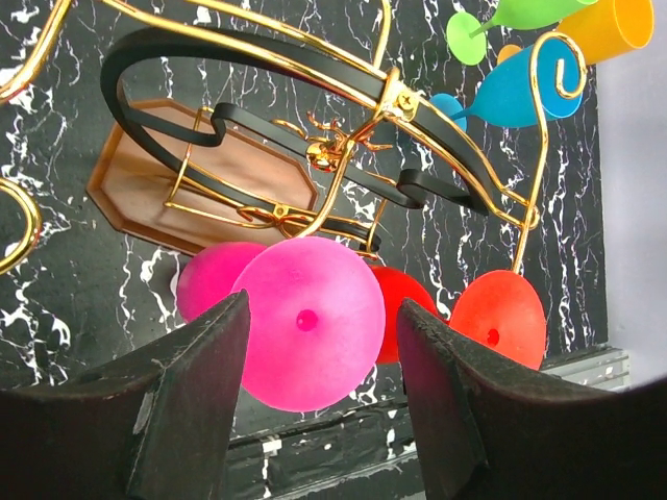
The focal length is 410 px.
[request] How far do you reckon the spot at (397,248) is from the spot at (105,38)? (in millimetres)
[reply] around 386 mm
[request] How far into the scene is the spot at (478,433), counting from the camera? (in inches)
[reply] around 2.7 in
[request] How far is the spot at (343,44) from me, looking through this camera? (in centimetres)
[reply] around 49.2 cm
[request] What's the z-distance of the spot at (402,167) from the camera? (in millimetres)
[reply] around 529 mm
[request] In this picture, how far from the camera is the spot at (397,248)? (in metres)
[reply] around 0.523 m
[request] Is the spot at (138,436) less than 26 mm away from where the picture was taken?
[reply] no
